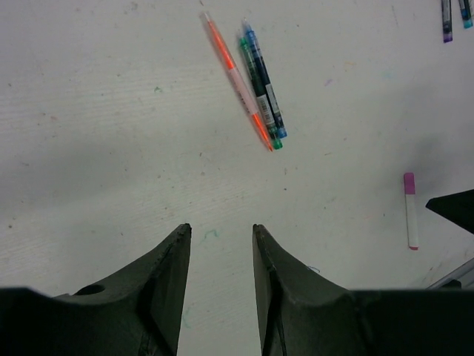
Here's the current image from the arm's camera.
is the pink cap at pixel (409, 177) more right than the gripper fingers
yep

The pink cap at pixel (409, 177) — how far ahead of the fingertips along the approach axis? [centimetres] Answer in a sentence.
Along where the gripper points, the separation between its tips and the pink cap at pixel (409, 177) is 20 cm.

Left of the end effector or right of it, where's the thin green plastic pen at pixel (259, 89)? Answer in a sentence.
The thin green plastic pen at pixel (259, 89) is positioned to the gripper's right.

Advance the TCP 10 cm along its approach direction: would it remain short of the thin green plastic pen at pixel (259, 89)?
yep

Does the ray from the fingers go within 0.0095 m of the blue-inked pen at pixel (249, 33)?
nope

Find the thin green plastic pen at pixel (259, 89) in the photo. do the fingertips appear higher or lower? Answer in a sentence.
In the photo, the fingertips appear lower than the thin green plastic pen at pixel (259, 89).

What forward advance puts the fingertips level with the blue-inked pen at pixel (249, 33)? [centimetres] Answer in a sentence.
To be level with the blue-inked pen at pixel (249, 33), the gripper must still advance 21 cm.

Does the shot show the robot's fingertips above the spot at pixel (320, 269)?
Yep.

